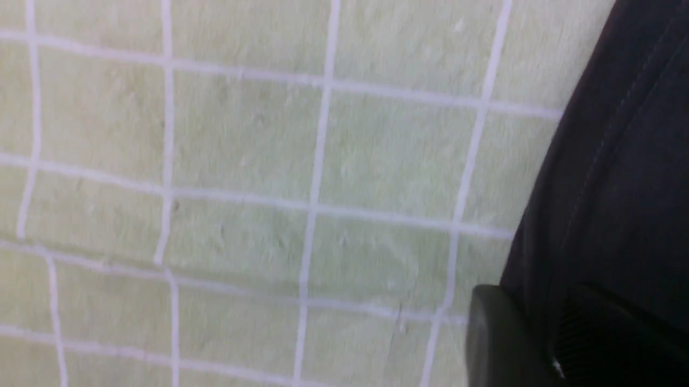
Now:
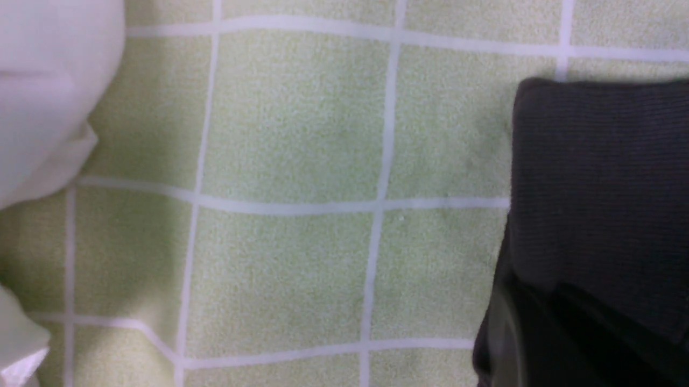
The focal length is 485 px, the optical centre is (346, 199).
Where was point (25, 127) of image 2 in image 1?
out of view
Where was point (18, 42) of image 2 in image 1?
out of view
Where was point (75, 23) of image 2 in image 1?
out of view
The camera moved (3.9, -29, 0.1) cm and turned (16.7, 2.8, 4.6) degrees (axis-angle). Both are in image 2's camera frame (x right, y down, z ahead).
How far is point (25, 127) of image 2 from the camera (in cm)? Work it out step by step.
Same point in image 1: out of view, so can't triangulate
Depth by eye ≈ 9.5 cm
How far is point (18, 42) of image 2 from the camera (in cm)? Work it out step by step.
Same point in image 1: out of view, so can't triangulate
Depth by eye ≈ 9.0 cm
